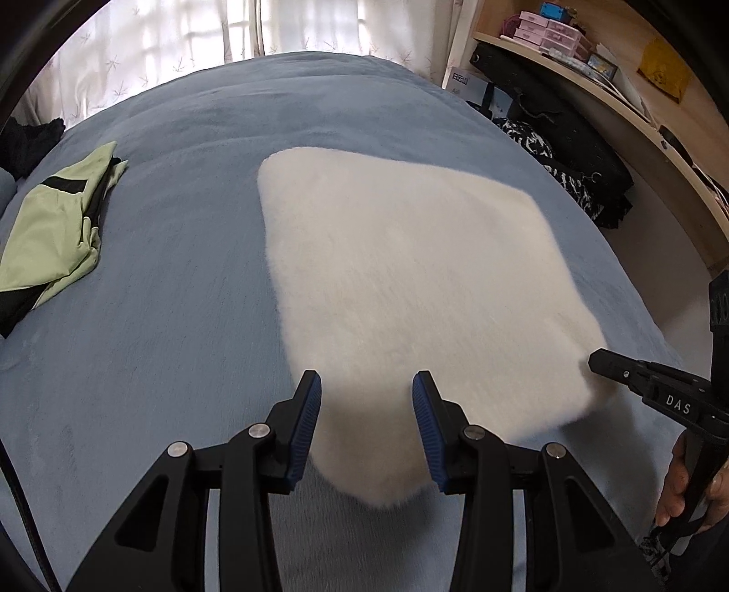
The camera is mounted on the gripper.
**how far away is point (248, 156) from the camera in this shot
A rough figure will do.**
The estimated depth of point (248, 156) from the camera is 330 mm.

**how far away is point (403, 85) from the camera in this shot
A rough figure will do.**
The estimated depth of point (403, 85) from the camera is 582 mm.

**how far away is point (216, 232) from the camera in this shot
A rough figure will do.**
The estimated depth of point (216, 232) from the camera is 250 mm.

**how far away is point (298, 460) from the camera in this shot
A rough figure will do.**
The estimated depth of point (298, 460) from the camera is 71 mm.

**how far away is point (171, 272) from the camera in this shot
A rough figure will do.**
The estimated depth of point (171, 272) from the camera is 219 mm.

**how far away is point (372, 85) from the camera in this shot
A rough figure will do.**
The estimated depth of point (372, 85) from the camera is 539 mm.

